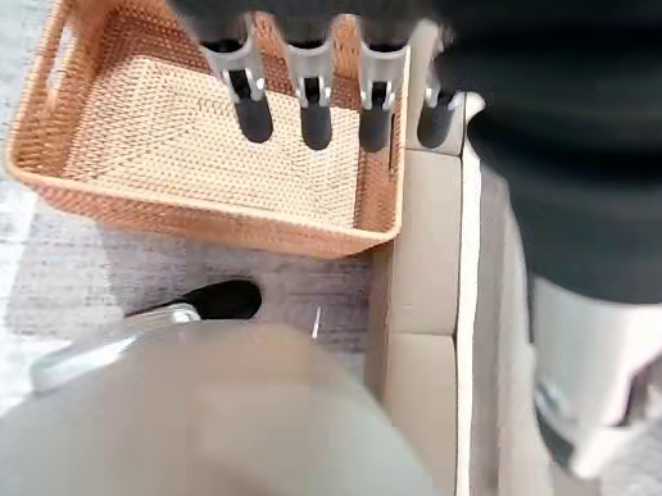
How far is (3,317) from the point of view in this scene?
59.2cm

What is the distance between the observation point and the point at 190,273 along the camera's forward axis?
0.653 metres

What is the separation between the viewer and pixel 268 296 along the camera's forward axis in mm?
669

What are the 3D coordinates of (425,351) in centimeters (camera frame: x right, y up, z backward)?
(11.5, -12.7, -47.4)

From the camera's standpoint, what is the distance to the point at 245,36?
0.121m

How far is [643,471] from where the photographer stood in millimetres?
291

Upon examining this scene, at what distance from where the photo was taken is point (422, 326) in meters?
0.484

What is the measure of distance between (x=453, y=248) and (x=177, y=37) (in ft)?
1.599

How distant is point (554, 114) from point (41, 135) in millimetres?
547

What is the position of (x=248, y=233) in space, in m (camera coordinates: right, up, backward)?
(-0.104, 0.018, -0.516)

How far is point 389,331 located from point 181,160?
36.5cm

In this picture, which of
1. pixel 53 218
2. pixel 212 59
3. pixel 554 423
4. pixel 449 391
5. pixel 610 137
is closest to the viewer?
pixel 610 137

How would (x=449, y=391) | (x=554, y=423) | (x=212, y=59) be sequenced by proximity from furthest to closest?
(x=449, y=391) → (x=212, y=59) → (x=554, y=423)

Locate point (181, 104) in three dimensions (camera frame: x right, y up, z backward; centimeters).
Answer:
(-20.8, 20.1, -58.9)

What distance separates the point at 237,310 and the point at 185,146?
24.4cm

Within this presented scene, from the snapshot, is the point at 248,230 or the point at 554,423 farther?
the point at 248,230

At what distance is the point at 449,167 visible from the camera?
0.548m

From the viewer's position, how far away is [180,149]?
1.883ft

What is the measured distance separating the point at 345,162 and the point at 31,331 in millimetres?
514

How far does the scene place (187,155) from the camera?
57.6 cm

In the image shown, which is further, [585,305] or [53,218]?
[53,218]

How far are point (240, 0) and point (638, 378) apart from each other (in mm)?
109

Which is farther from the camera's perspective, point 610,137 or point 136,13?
point 136,13
